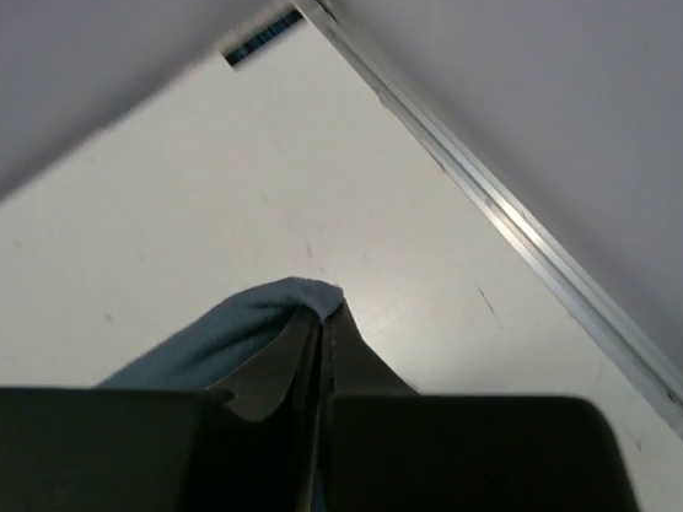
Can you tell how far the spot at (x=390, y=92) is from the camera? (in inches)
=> Somewhere near 22.1 in.
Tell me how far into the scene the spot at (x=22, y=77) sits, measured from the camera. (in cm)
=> The depth is 50.8 cm.
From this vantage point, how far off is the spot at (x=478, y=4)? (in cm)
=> 37.3 cm.
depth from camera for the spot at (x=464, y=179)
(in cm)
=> Maybe 51.1 cm.
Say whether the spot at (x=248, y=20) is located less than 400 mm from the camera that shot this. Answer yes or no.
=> No
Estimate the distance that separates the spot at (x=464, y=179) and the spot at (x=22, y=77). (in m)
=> My estimate is 0.482 m.
